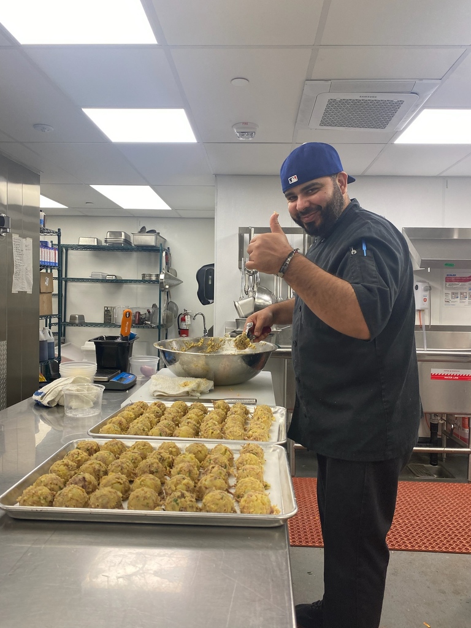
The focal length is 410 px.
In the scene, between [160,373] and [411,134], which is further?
[411,134]

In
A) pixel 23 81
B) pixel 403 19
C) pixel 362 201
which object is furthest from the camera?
pixel 362 201

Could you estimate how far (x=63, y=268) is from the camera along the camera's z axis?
6.07 meters

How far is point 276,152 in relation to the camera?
3.36m

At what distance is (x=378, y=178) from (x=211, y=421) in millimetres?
3482

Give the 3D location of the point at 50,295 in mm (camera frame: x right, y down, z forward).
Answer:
(-1981, -194, 4445)

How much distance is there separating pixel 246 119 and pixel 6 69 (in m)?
1.41

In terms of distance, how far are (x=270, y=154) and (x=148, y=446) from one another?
2.93 m

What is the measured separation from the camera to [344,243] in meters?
1.18

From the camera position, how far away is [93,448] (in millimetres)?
1020

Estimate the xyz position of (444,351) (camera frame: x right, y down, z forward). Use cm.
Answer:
(160, 28, 318)

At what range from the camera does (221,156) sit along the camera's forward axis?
11.4 feet

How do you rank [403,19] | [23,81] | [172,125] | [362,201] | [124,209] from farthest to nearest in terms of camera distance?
1. [124,209]
2. [362,201]
3. [172,125]
4. [23,81]
5. [403,19]

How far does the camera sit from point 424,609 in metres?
1.82

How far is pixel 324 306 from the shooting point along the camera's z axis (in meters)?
1.06

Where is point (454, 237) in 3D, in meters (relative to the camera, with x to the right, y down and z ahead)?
(1.96, -0.68, 3.71)

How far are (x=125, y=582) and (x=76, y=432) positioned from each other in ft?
2.56

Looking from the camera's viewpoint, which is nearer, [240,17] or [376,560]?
[376,560]

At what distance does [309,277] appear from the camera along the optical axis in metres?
1.08

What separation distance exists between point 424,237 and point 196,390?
301cm

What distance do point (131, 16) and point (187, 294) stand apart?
453 centimetres

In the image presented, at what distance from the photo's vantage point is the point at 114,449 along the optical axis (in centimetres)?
102

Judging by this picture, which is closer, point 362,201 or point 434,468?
point 434,468
